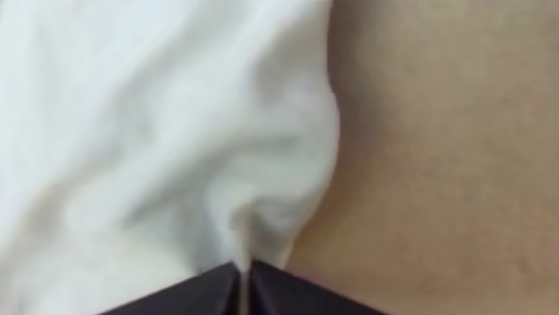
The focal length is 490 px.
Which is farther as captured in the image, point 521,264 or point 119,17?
point 119,17

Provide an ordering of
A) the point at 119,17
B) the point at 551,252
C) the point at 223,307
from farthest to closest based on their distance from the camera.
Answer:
the point at 119,17, the point at 551,252, the point at 223,307

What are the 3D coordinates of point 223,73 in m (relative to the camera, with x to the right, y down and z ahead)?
(-0.013, -0.020, 0.114)

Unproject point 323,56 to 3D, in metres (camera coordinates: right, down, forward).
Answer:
(0.010, -0.023, 0.112)

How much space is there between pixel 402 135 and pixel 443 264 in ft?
0.106

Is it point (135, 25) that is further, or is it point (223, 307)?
point (135, 25)

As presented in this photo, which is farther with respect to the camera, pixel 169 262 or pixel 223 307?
pixel 169 262

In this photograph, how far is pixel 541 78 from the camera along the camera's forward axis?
0.108m

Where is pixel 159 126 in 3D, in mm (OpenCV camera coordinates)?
(-29, -8, 118)

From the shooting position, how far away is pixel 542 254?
107 millimetres

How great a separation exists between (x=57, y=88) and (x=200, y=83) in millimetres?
48

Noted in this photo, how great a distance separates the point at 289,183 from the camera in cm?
11.2

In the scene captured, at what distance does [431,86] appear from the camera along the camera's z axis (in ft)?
0.371

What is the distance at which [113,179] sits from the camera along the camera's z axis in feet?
0.397

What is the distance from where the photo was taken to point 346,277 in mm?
116

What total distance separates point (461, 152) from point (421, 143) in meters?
0.010

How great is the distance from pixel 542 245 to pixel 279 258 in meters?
0.065

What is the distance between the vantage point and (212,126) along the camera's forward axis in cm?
11.3

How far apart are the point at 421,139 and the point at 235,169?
0.146ft

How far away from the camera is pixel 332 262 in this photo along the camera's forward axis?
0.116 meters

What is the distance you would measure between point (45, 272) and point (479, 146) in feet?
0.395

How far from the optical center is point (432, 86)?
0.371ft

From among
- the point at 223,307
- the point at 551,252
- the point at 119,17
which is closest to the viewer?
the point at 223,307
